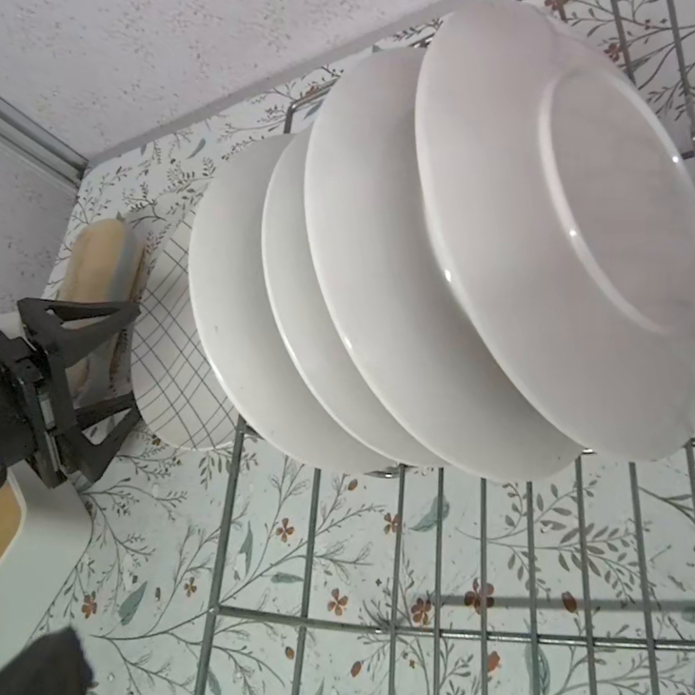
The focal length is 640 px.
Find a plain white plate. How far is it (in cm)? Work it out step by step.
Pixel: (430, 370)
Edges: (335, 84), (493, 478)
Apparent size = sqrt((493 - 335)^2 + (478 - 84)^2) = 424 px
True size: about 16.3 cm
Depth = focal length * true size / apparent size = 640 * 16.3 / 424 = 24.6 cm
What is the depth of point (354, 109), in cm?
26.0
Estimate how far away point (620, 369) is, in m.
0.233
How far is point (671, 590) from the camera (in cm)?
29.3
